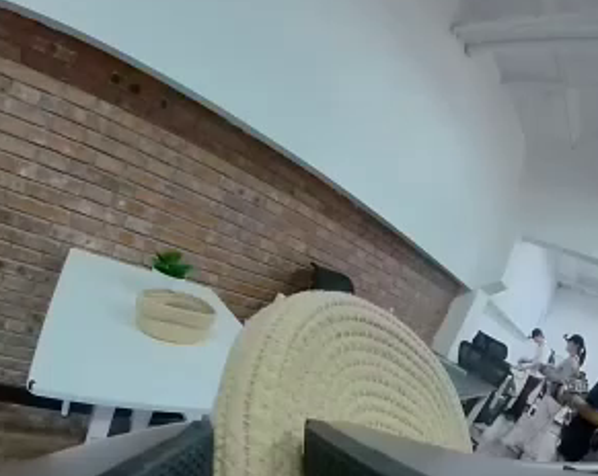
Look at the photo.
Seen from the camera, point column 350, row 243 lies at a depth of 183.4 cm.
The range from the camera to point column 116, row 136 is 98.9 cm.
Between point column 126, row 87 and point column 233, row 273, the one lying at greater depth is point column 233, row 273.
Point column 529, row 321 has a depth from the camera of 428.8 cm.
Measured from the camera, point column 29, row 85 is 76.7 cm away.
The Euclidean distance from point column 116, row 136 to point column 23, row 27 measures 51.6 cm.
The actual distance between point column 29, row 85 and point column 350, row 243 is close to 168.8 cm.
